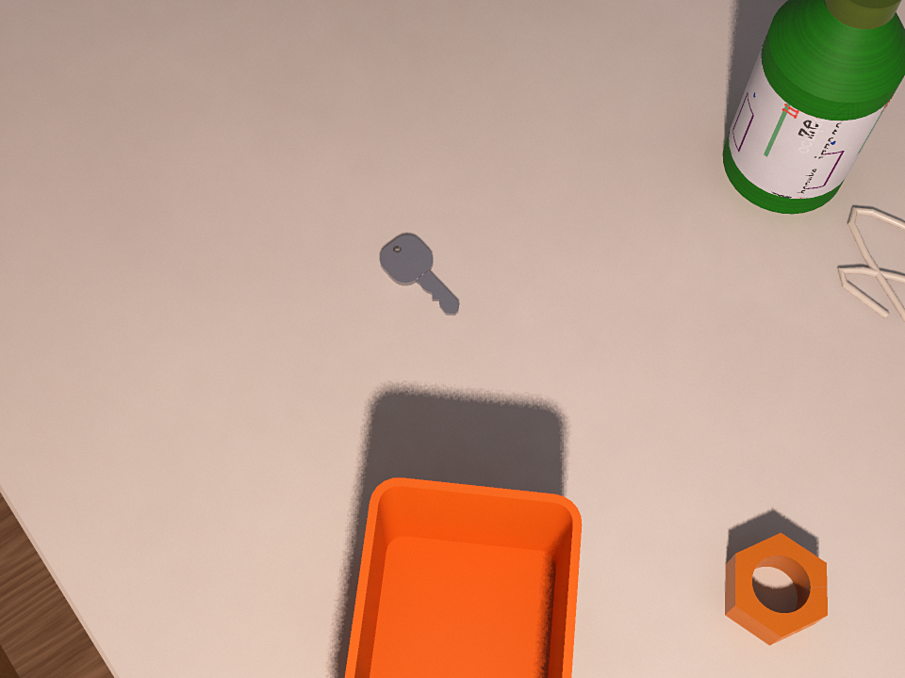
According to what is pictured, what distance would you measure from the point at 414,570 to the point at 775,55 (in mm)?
274

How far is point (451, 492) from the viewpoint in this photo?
469mm

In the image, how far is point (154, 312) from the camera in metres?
0.58

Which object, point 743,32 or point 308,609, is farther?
point 743,32

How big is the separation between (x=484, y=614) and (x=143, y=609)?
0.15m

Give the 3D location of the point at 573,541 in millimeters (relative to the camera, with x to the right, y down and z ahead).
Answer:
(46, 77, 459)

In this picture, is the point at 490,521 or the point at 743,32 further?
the point at 743,32

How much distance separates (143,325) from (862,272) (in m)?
0.35

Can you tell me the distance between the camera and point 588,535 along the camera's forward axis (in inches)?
21.26

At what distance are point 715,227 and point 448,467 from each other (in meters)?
0.18

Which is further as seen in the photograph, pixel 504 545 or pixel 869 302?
pixel 869 302

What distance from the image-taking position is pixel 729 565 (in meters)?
0.53

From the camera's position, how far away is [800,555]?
0.52 meters

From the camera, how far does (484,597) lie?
0.53 m

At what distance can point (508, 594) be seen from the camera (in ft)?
1.73

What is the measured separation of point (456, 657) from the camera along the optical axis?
0.52 meters

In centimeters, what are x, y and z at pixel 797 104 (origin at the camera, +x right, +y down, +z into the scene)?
(15.1, -10.3, 53.3)
